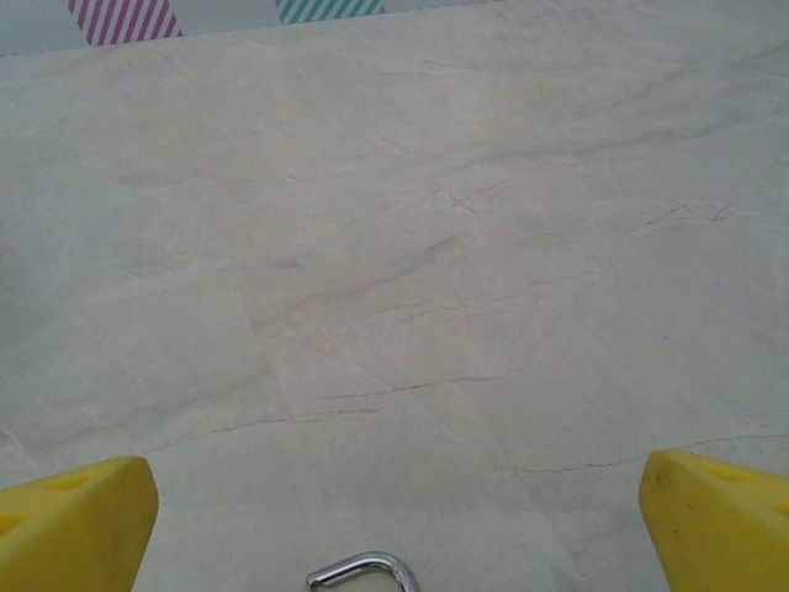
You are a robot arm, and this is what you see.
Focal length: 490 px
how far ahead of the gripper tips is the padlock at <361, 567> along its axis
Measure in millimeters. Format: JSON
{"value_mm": 22}

